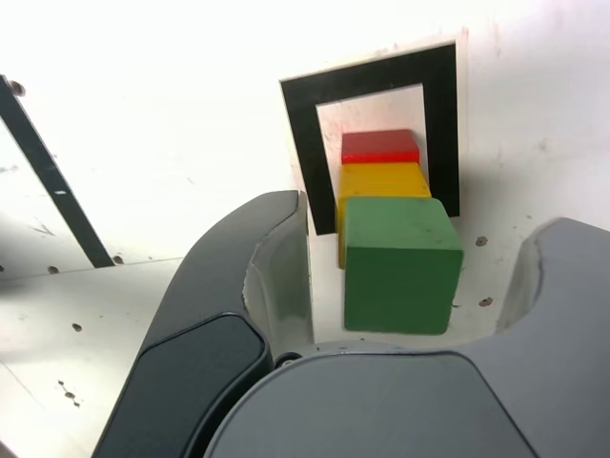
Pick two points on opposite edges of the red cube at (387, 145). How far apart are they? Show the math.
Physical size ≈ 4.0 cm
Endpoints: (341, 146), (416, 145)
Size in pixels = √((416 - 341)² + (146 - 145)²) = 75 px
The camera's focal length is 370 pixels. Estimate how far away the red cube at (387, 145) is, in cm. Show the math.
Depth = focal length · physical size / size in pixels = 370 · 4.0 / 75 = 19.7 cm
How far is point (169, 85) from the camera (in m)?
0.224
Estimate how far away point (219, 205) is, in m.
0.264
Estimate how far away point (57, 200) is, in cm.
27.6
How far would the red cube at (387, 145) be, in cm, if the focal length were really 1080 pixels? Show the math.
Depth = focal length · physical size / size in pixels = 1080 · 4.0 / 75 = 57.6 cm
